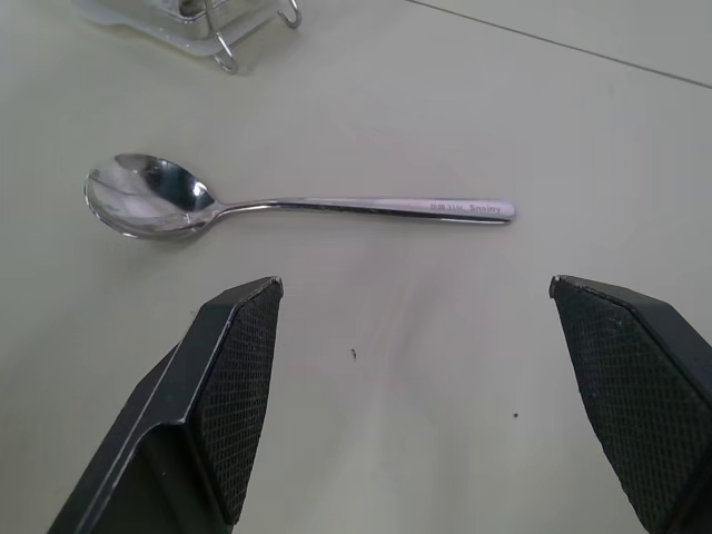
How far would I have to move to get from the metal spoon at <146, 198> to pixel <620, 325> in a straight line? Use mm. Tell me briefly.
180 millimeters
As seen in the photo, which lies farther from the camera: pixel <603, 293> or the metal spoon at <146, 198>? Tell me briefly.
The metal spoon at <146, 198>, by depth.
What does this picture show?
A shiny metal spoon lies on a pale surface in front of two black gripper jaws, with part of a clear and wire object at the top edge.
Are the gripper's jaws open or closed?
The jaws are open, with a wide gap between them.
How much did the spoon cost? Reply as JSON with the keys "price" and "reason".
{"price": null, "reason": "The photo does not show what the spoon cost."}
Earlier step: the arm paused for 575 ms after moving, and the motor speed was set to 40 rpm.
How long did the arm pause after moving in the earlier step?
575 ms
